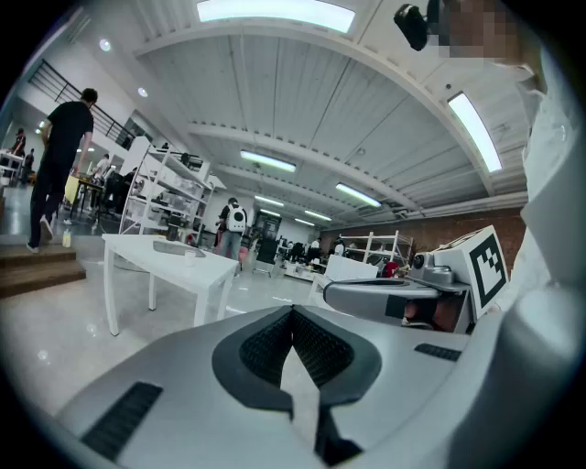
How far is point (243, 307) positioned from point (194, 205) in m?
3.227

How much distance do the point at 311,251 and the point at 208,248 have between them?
3724 mm

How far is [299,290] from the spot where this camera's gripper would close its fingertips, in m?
3.345

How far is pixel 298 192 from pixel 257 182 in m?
1.682

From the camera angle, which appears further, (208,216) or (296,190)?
(208,216)

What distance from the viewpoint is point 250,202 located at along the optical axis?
17.189ft

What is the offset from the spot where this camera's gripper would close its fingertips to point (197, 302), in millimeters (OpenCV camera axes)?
(-452, 263, 430)

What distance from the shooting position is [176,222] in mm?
975

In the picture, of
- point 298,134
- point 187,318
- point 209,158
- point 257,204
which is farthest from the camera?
point 257,204

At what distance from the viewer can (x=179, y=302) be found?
1.316 m

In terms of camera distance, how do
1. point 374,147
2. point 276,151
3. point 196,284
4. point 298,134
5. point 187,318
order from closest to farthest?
point 196,284 → point 187,318 → point 374,147 → point 298,134 → point 276,151

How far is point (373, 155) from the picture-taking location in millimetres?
2058

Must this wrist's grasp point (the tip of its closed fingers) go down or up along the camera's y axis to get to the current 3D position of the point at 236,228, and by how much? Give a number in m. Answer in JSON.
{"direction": "up", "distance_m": 0.173}

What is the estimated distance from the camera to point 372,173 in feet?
8.457

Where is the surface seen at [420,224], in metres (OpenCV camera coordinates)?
(3.396, -0.282, 2.885)

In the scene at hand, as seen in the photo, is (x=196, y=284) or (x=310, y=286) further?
(x=310, y=286)

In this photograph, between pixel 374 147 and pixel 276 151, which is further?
pixel 276 151

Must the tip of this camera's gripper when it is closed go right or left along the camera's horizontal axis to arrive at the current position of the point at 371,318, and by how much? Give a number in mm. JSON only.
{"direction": "right", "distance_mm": 63}

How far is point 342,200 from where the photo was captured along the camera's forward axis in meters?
4.446

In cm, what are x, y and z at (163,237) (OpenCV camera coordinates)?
(-114.0, 1.9, 97.0)

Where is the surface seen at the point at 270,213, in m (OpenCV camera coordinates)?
(-0.840, -0.847, 5.334)

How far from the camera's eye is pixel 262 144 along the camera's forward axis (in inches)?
92.80

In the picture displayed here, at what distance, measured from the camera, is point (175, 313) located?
110.9cm

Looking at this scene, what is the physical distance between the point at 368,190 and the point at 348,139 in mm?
1737

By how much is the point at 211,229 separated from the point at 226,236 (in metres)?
4.147

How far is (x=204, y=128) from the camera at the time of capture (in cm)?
220.1

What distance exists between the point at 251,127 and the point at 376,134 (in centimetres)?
219.0
